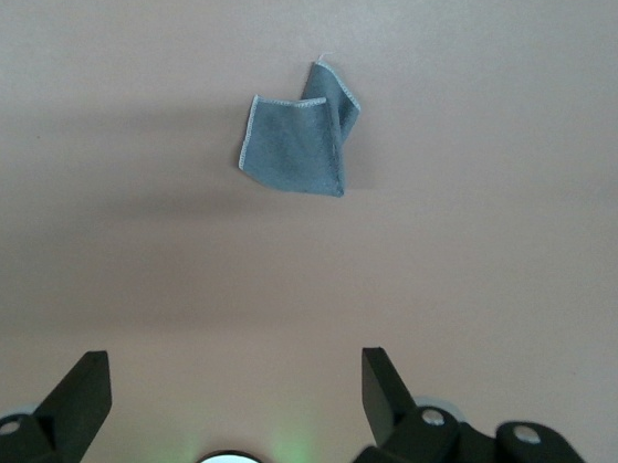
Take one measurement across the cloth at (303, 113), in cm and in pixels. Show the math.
Real size ~ 15.3 cm
Edges: (288, 190), (313, 64)
Apparent size = sqrt((313 - 288)**2 + (190 - 64)**2) = 128 px
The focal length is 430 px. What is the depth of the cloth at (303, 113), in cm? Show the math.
Distance = focal length * real size / apparent size = 430 * 15.3 / 128 = 51.4 cm
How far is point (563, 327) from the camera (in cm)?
58.3
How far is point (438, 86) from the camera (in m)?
0.496
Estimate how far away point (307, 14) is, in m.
0.479
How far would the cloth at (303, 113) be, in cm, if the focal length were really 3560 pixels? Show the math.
Distance = focal length * real size / apparent size = 3560 * 15.3 / 128 = 425.5 cm
